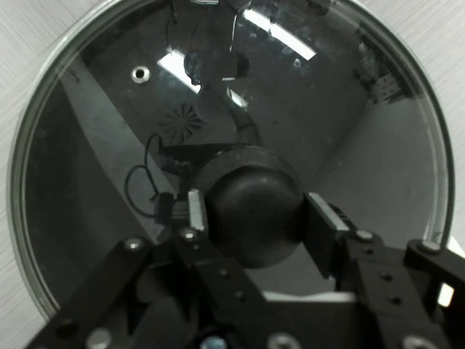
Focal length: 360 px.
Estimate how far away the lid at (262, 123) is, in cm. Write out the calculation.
True span ≈ 25.0 cm
Edges: (10, 171), (433, 91)
Span in pixels = √((433 − 10)² + (171 − 91)²) = 430 px
Distance from the camera = focal length × true span ÷ span in pixels = 360 × 25.0 ÷ 430 = 20.9 cm
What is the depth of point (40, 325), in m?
0.321
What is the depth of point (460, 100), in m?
0.318
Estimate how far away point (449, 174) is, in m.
0.213
